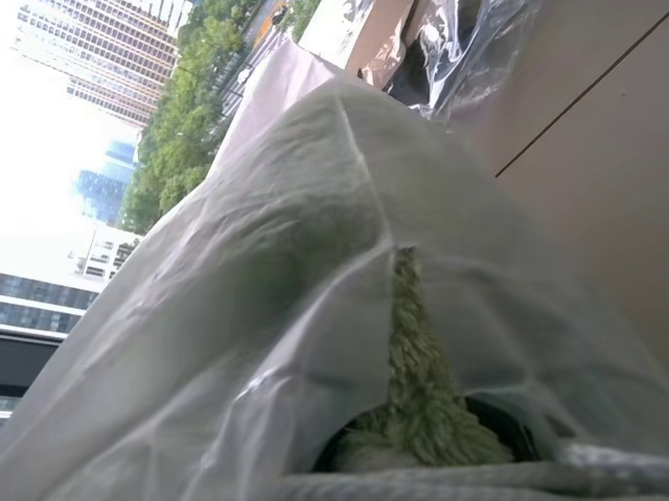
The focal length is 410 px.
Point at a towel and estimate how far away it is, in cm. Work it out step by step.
Location: (418, 419)
Edges: (409, 247), (422, 466)
Span in the image = √((422 - 409)² + (466 - 247)²) = 219 px
Physical span ≈ 3.4 cm
Distance = focal length · physical span / span in the image = 410 · 3.4 / 219 = 6.4 cm
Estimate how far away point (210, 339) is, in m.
0.070
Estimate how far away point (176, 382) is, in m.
0.066
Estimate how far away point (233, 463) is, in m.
0.055
